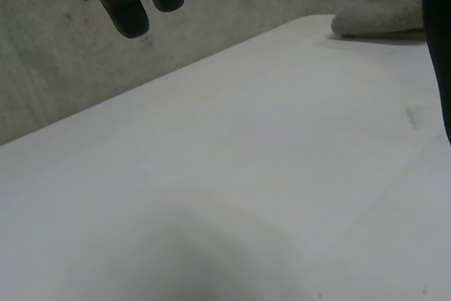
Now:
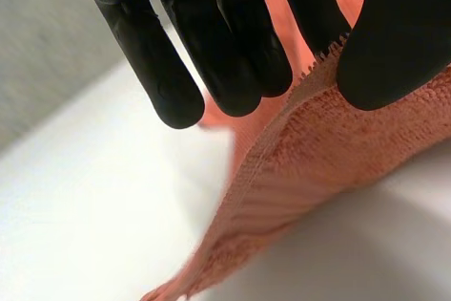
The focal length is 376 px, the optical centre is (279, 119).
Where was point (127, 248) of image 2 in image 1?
out of view
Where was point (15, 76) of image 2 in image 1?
out of view
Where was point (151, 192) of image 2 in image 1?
out of view
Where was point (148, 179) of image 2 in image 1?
out of view
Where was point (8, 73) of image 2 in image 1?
out of view
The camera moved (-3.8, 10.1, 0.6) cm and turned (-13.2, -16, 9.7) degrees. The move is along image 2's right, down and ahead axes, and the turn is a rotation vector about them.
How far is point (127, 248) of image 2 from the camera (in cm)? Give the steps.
In image 1: out of view, so can't triangulate
Depth by eye ≈ 23.8 cm
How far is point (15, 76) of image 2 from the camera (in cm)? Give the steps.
In image 1: out of view, so can't triangulate
Depth by eye ≈ 56.2 cm
